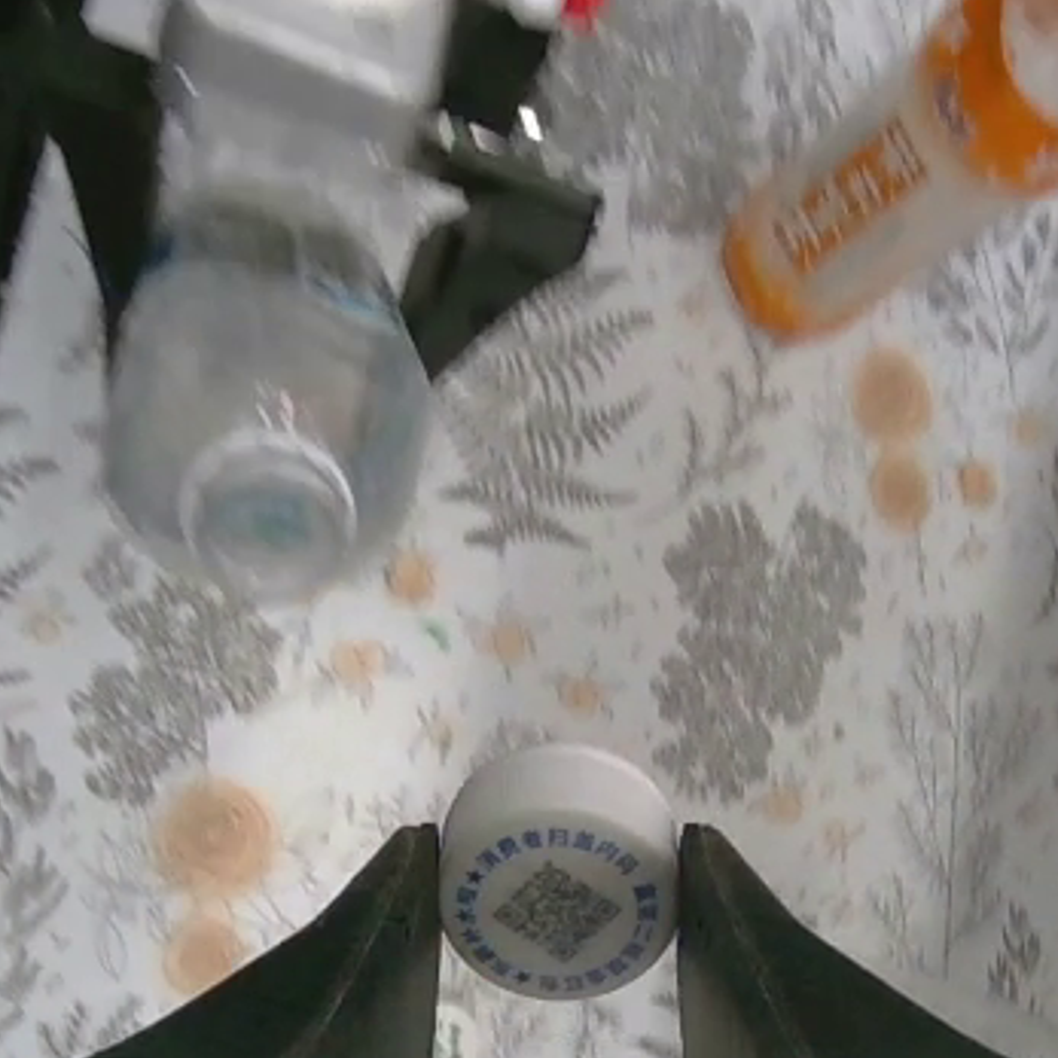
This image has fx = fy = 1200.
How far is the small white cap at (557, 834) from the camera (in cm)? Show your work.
True size: about 3.3 cm
Edge pixels: (557, 745), (557, 998)
Size in pixels = 998 - 745 = 253 px
Distance = focal length * true size / size in pixels = 1200 * 3.3 / 253 = 15.7 cm
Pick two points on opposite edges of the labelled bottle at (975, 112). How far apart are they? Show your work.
True size: about 5.7 cm
Edge pixels: (916, 50), (1050, 191)
Size in pixels = sqrt((1050 - 916)^2 + (191 - 50)^2) = 195 px
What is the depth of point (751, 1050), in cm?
9.1
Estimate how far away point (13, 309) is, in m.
0.40
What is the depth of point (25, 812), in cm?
39.9
